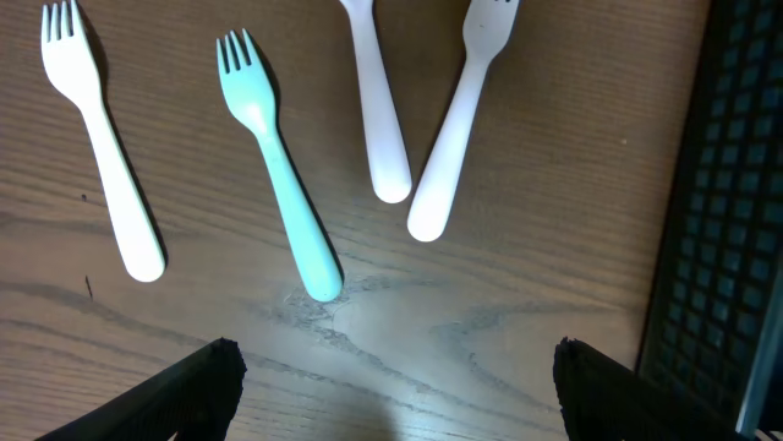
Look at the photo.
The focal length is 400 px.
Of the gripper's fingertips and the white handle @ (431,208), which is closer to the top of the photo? The white handle @ (431,208) is closer to the top edge than the gripper's fingertips.
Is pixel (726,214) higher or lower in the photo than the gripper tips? In the photo, pixel (726,214) appears higher than the gripper tips.
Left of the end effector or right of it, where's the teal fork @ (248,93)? For the teal fork @ (248,93), it's left.
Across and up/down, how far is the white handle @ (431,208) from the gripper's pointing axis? Aligning the claw with the white handle @ (431,208) in the tool frame takes 2.1 cm right and 2.2 cm down.
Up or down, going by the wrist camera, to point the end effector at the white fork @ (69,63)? Needs to go up.
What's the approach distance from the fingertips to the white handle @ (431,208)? Around 13.7 cm to go.
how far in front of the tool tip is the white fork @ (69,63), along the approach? Roughly 15.6 cm.
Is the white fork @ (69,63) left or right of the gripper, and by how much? Roughly 17.5 cm left for the white fork @ (69,63).
